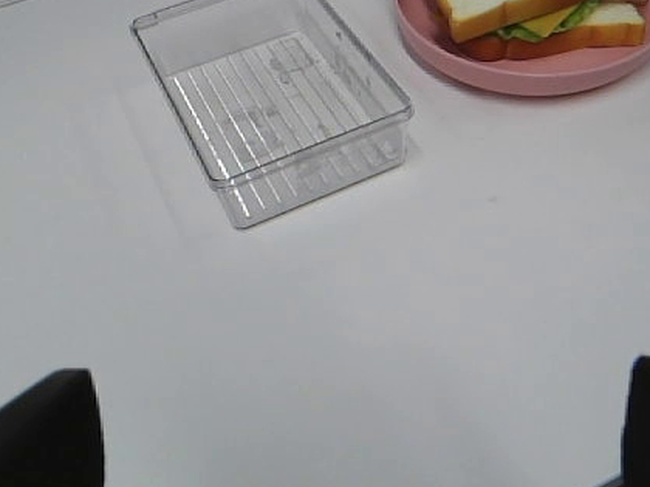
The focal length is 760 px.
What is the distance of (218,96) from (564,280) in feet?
0.926

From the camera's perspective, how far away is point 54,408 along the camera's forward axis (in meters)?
0.106

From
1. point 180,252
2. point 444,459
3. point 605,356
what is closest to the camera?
point 444,459

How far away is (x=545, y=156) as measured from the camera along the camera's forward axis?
19.26 inches

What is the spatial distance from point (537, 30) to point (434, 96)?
0.085 meters

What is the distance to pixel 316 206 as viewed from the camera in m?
0.483

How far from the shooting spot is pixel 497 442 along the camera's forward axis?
0.372m

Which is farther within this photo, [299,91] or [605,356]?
[299,91]

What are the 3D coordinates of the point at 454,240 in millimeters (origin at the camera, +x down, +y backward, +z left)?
(-2, -454, -77)

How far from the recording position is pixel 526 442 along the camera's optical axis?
0.371m

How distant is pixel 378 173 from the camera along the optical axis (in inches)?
19.47

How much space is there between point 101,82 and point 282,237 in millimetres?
219

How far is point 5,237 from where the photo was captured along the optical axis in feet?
1.618

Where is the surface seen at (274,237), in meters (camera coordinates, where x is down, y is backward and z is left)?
(-0.004, -0.470, 0.031)

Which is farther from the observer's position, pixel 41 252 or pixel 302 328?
pixel 41 252

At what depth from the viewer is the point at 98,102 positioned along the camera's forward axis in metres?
0.569

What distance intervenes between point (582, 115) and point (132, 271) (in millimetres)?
311

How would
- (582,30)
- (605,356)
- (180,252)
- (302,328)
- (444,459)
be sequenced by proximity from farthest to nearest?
1. (582,30)
2. (180,252)
3. (302,328)
4. (605,356)
5. (444,459)

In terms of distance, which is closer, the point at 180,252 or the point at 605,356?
the point at 605,356

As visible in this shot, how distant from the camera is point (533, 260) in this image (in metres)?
0.439

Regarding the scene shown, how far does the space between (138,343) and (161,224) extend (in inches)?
3.43

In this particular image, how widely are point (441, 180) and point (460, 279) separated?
0.080m

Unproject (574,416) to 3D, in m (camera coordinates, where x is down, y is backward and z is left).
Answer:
(0.085, -0.376, -0.123)
